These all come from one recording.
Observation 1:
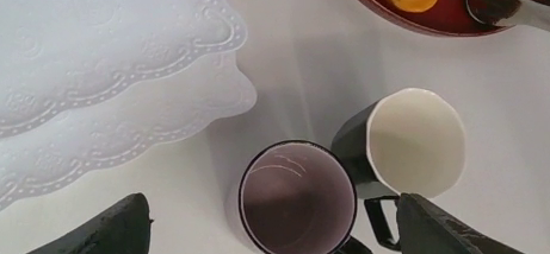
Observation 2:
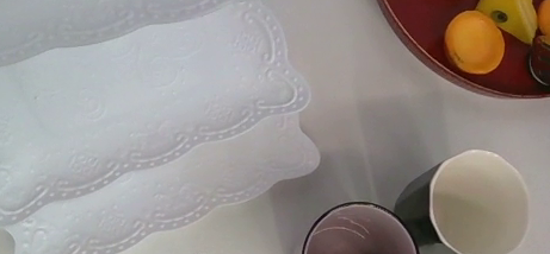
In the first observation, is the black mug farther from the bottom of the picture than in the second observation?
yes
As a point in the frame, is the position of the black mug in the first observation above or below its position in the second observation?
above
